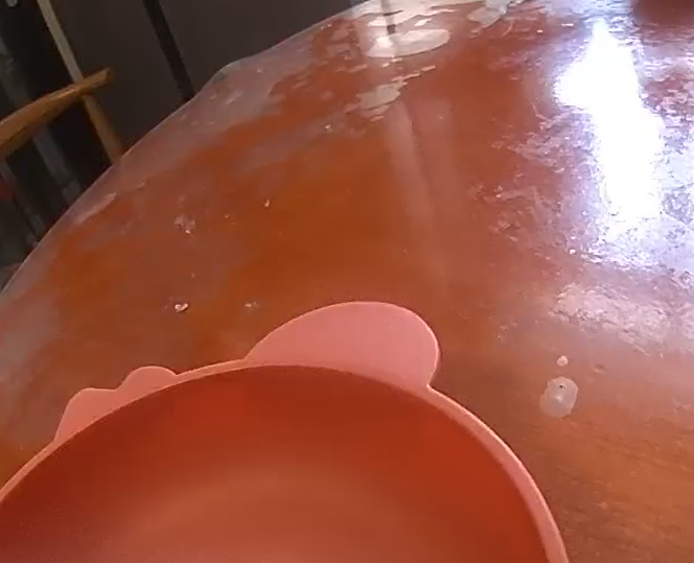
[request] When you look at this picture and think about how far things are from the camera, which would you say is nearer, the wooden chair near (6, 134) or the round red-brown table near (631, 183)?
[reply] the round red-brown table
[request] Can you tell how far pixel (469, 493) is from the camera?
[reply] about 115 mm
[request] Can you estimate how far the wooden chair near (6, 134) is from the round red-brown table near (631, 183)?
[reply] about 1156 mm
